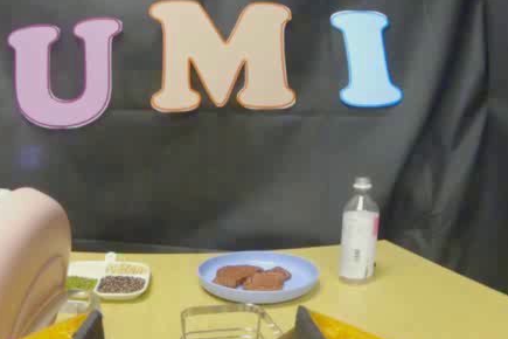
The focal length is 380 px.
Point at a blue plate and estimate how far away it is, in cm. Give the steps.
Location: (252, 257)
Endpoints: (199, 277), (318, 277)
Size in the image = 318 − 199 = 119 px
Actual size ≈ 20.4 cm
Depth = focal length × actual size / size in the image = 380 × 20.4 / 119 = 65.1 cm
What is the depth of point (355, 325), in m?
0.439
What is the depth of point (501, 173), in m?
0.888
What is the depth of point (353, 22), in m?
0.953
